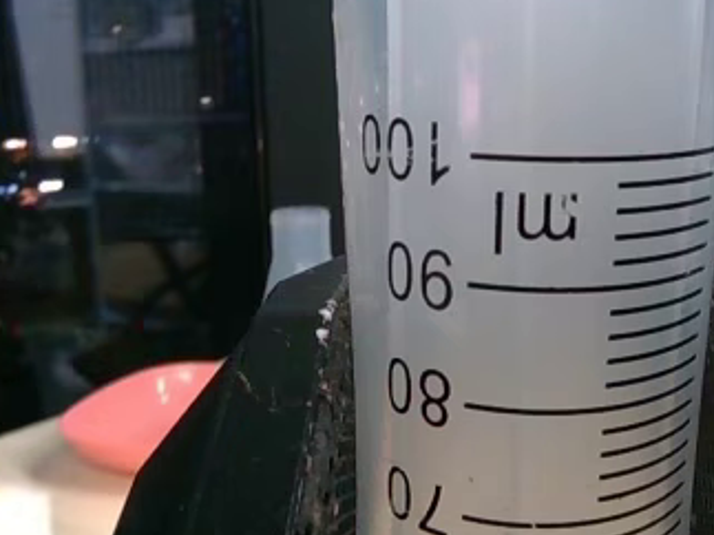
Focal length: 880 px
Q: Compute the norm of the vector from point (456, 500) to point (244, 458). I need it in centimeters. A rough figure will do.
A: 2
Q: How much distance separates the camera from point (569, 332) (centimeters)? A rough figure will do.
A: 7
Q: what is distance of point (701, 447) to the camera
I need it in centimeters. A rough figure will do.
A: 8
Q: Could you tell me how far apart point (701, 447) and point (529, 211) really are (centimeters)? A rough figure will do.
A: 3
